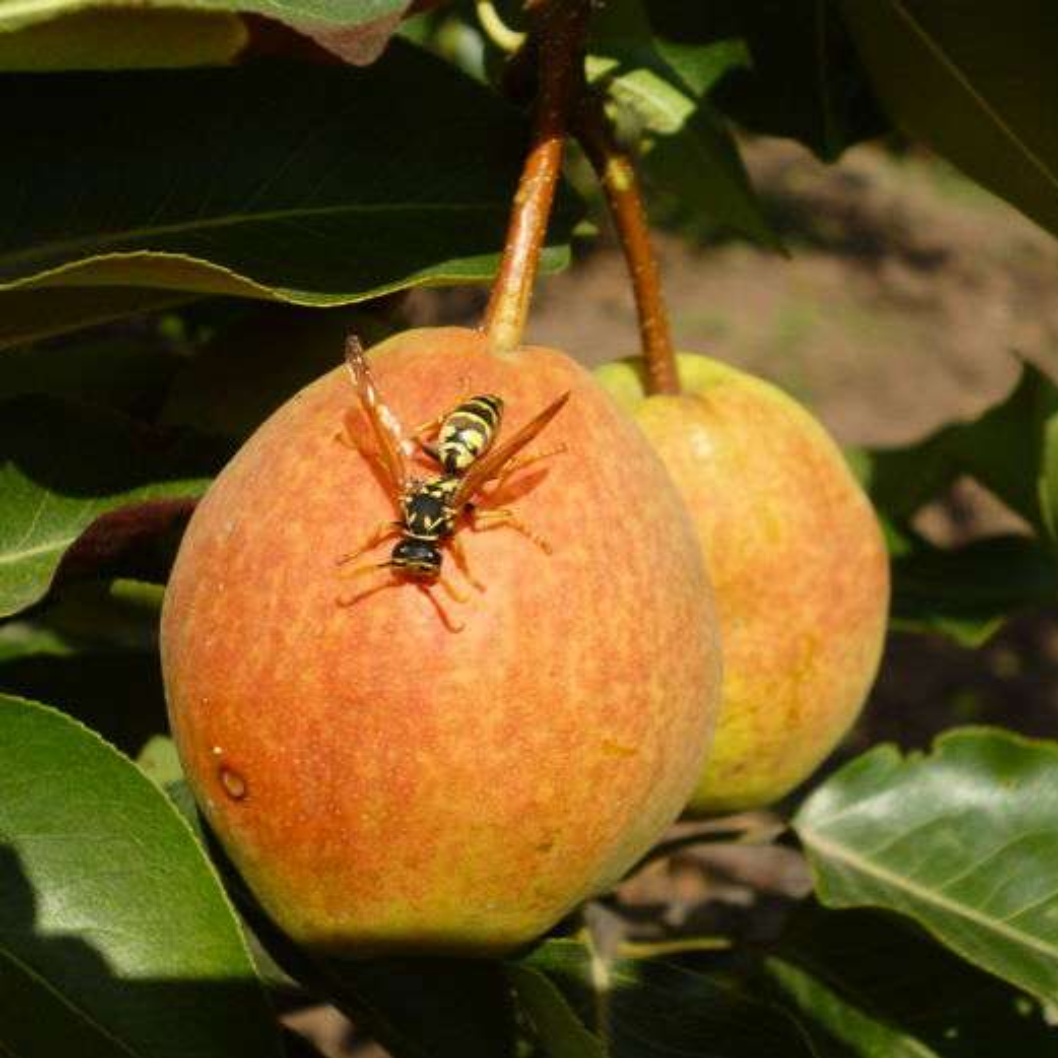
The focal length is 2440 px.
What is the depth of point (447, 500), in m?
0.181
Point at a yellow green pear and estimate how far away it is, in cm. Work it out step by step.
Position in the image: (768, 571)
Endpoints: (723, 364), (809, 774)
Size in pixels = √((809 − 723)² + (774 − 364)²) = 419 px
Physical size ≈ 3.7 cm
Depth = focal length × physical size / size in pixels = 2440 × 3.7 / 419 = 21.5 cm
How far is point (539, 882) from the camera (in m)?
0.185
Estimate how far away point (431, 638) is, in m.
0.178
